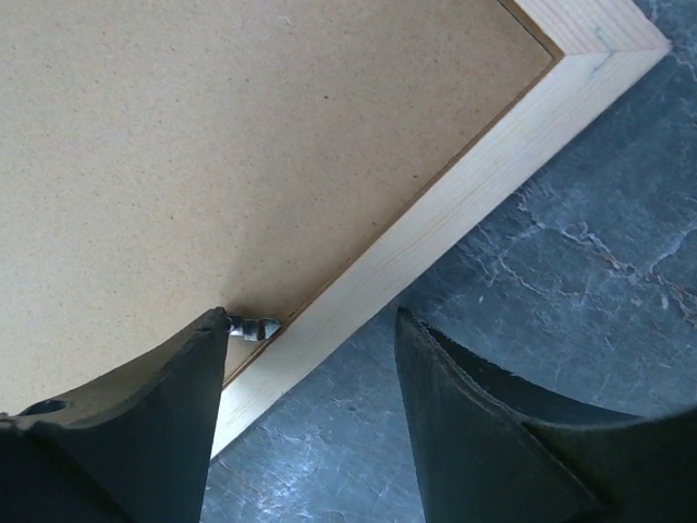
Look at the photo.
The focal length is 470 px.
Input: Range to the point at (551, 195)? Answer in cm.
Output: 13.6 cm
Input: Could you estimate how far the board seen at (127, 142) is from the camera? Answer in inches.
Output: 5.6 in
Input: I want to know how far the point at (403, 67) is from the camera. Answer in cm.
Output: 12.8 cm
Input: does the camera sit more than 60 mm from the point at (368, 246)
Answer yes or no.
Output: yes
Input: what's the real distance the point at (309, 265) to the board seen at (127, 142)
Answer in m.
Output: 0.069 m
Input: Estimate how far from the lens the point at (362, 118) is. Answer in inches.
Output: 5.3 in
